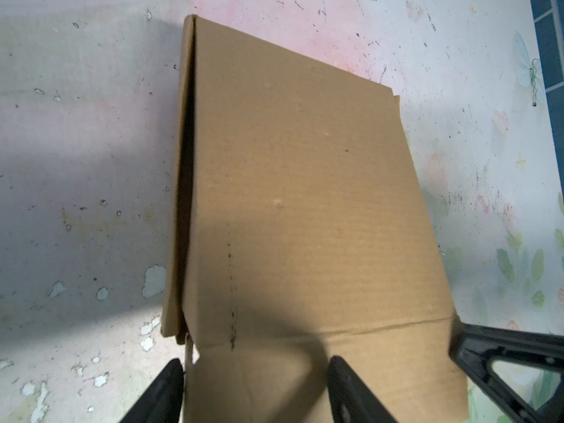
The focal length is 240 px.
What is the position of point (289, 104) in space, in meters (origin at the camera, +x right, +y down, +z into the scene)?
(0.003, -0.055, 0.140)

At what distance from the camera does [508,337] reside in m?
0.142

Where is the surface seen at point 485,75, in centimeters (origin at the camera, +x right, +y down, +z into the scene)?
(27.9, -17.5, 38.6)

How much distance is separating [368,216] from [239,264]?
77mm

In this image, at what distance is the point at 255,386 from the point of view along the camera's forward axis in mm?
84

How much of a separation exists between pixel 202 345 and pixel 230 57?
13.7 cm

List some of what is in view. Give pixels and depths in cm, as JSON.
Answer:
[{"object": "paper box", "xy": [290, 183], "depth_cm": 12.1}]

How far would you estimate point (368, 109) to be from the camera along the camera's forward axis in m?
0.170

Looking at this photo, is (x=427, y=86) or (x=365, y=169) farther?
(x=427, y=86)

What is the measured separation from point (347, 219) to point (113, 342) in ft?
0.511

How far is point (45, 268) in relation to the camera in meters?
0.121

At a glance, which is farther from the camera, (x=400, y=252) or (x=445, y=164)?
(x=445, y=164)

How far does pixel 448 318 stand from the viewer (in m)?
0.137

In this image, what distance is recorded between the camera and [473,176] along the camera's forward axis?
0.343 m

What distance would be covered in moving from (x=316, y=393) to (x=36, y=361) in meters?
0.155

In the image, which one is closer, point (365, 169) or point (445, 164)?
point (365, 169)

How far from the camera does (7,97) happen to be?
0.414ft

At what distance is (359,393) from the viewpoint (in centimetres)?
7.1
